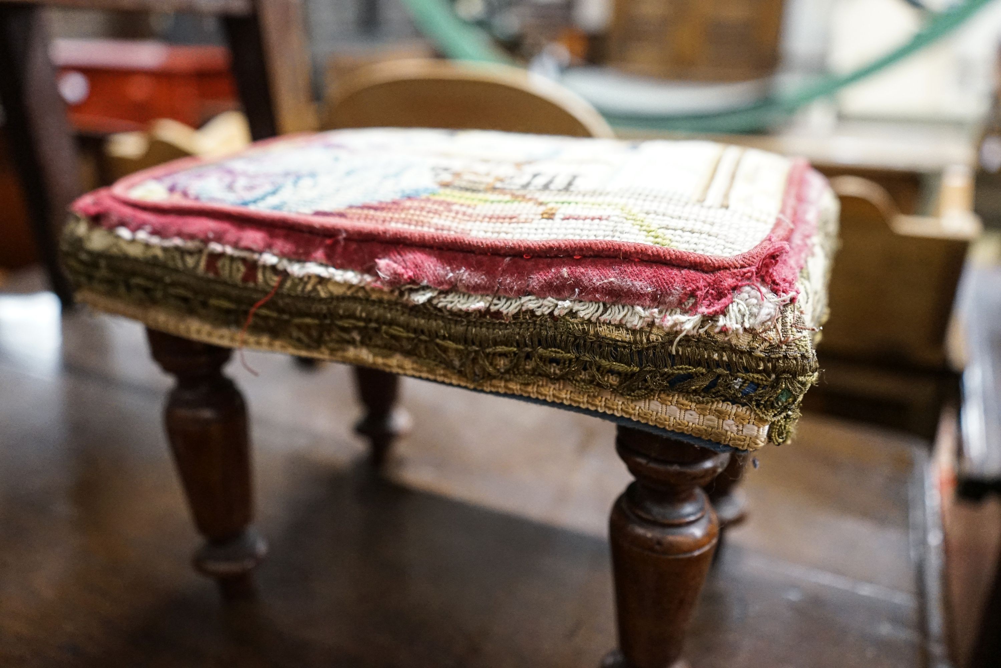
Can you tell me which is farther away, the spot at pixel (764, 315) or the gold braid trim at (472, 342)? Reply in plain English.
It would be the gold braid trim at (472, 342).
Tell me the distance between the camera and the frayed pink fabric. I need it in cm. Round it. Reply in plain English.
Looks like 37 cm.
How far from the camera would you say the fringe trim at (636, 318) is? I need it in cm. Round it. Reply in plain English.
34 cm or so.
